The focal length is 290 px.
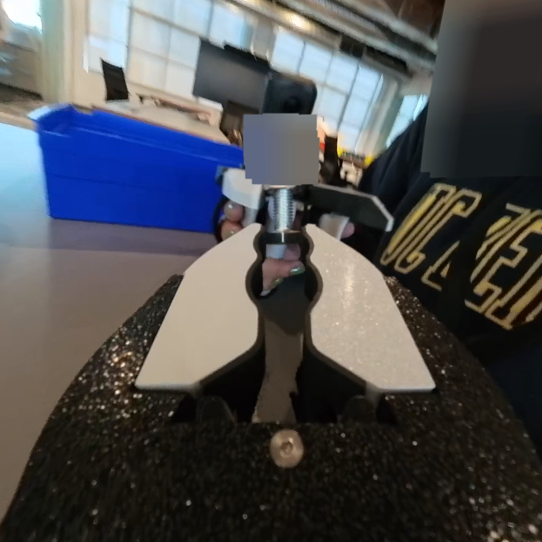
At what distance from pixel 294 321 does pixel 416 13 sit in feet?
17.99

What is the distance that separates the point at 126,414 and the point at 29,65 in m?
6.51

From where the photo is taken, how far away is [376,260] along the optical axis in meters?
0.30

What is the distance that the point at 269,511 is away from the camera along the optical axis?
4.6 cm

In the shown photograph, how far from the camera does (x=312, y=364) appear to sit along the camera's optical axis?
0.07 metres

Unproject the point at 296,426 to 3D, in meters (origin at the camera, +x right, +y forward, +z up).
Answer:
(0.005, 0.055, -0.028)

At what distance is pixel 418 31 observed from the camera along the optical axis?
12.483 ft

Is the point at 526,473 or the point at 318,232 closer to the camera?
the point at 526,473

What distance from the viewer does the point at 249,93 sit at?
170.83 inches

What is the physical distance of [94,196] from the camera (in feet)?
1.06

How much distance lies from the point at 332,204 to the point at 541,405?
158 millimetres

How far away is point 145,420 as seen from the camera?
6.1cm

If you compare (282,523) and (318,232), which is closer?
(282,523)

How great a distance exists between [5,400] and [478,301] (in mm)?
280

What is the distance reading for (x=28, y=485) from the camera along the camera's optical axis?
0.176ft

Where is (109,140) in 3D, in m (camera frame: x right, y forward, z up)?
(-0.164, 0.292, 0.135)

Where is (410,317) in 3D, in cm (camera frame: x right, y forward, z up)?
(3.9, 8.0, -1.2)

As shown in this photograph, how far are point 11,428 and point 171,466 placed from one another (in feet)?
0.48

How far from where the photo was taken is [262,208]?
16.0 cm

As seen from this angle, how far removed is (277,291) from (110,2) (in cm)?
655.7
